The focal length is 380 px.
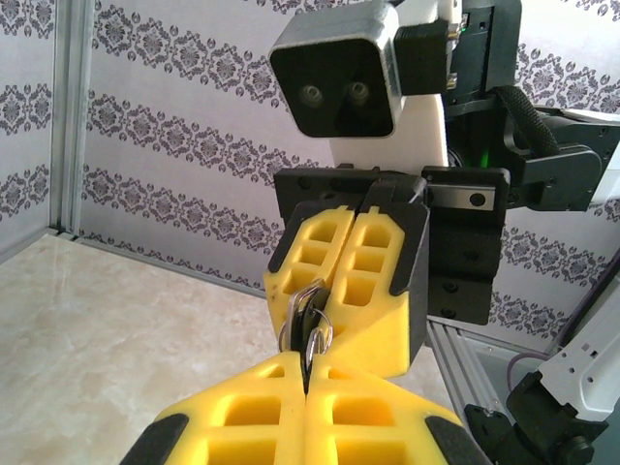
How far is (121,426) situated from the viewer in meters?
0.395

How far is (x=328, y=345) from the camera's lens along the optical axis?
4.57 inches

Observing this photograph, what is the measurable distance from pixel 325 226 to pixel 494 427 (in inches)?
21.85

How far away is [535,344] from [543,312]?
8.0cm

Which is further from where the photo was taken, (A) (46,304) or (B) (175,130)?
(B) (175,130)

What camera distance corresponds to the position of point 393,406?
0.223 feet

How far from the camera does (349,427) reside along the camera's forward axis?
0.200 ft

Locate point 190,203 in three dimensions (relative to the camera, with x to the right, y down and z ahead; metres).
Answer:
(-0.209, -0.059, 0.703)

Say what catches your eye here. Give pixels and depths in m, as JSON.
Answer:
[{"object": "key", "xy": [311, 337], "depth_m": 0.116}]

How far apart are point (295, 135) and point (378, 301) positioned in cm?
55.5

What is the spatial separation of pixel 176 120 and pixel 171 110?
17 millimetres

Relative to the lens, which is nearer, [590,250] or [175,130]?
[175,130]

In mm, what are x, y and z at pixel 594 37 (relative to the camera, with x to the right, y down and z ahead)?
(431, -294, 559)

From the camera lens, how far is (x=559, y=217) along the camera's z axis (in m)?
0.672

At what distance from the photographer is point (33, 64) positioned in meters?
0.546

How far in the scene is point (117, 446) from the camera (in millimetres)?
377

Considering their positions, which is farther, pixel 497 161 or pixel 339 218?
pixel 497 161

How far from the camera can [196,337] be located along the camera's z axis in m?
0.540
